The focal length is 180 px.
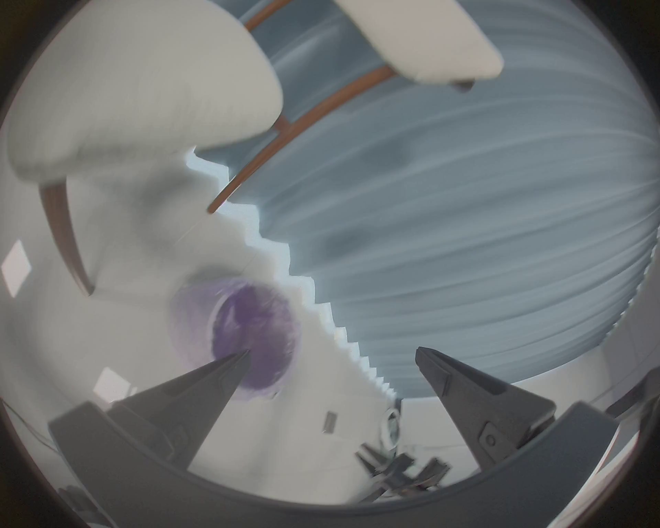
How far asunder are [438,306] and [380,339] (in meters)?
0.398

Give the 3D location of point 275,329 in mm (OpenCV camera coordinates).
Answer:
(-132, 158, 403)

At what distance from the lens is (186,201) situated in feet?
1.405

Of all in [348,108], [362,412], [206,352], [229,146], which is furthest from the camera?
[362,412]

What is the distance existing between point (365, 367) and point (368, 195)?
121.5 cm

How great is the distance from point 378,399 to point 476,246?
1.519 metres

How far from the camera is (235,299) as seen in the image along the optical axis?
31.7 cm

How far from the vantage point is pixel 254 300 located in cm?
36.5

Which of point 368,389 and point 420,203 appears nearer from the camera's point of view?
point 420,203

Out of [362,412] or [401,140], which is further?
[362,412]

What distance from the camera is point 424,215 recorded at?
489mm

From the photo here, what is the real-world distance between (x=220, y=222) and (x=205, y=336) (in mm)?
419

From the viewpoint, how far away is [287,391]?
59.1cm

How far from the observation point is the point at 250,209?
0.630 metres

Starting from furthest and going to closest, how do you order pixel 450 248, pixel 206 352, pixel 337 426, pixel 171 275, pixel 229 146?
pixel 337 426 → pixel 450 248 → pixel 229 146 → pixel 171 275 → pixel 206 352

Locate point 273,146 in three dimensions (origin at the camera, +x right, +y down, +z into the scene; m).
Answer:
(-0.120, -0.249, 0.325)

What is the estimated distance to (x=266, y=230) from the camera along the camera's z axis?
1.959ft

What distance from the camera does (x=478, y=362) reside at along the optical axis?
945 millimetres

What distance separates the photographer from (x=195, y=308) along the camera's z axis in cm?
28.2

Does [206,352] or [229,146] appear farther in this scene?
[229,146]

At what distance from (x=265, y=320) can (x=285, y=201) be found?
0.377 m

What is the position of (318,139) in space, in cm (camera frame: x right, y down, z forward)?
(-2.9, -29.4, 36.8)

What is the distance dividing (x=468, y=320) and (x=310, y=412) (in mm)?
862
